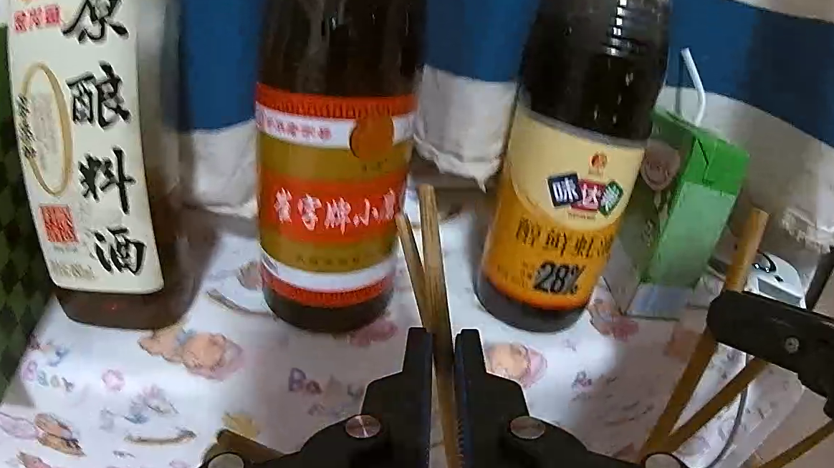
To check whether a tray fits between them, you run a ruler from the white label at 82,108 toward the yellow label at 566,215. Which way in the picture does it point, right or left?
Answer: Right.
Suppose you list the objects from nearest to farthest relative to the camera. Is the yellow label at 566,215 listed later than the white label at 82,108?
Answer: Yes.
Taking horizontal pixel position as a number rising toward the right, does the white label at 82,108 score lower than the yellow label at 566,215?
Answer: Yes.
